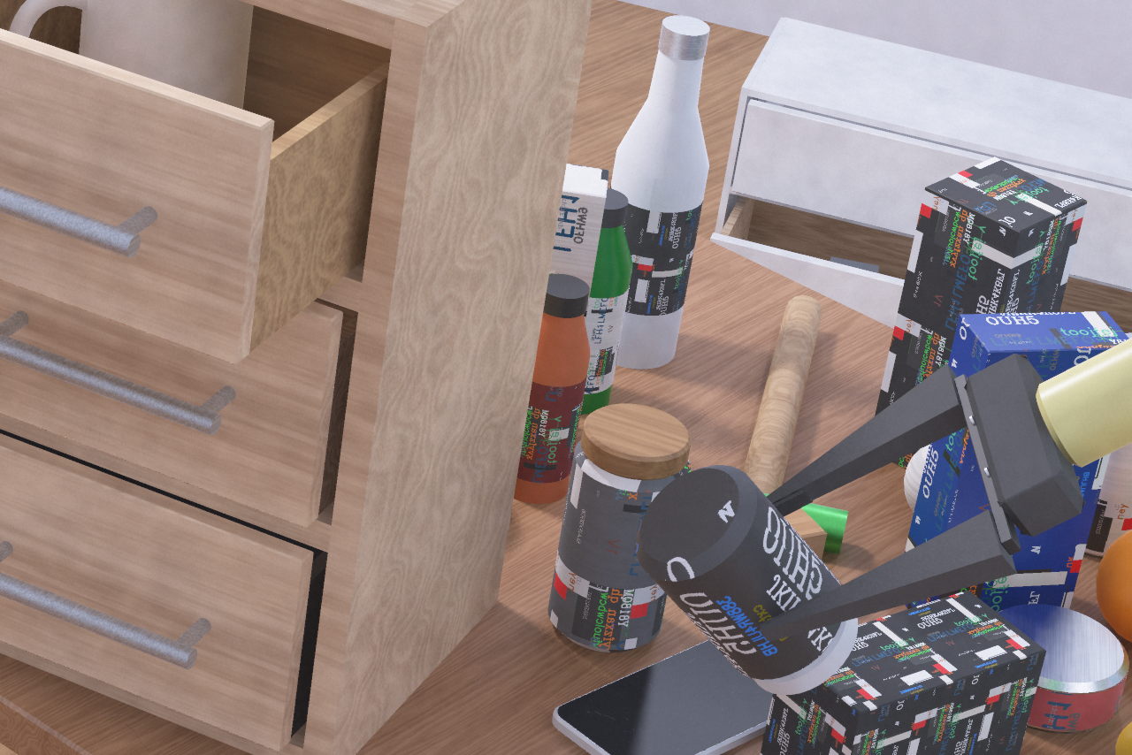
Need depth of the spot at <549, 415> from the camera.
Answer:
1.90 m
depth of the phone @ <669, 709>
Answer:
1.75 m
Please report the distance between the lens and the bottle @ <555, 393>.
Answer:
1.89 m
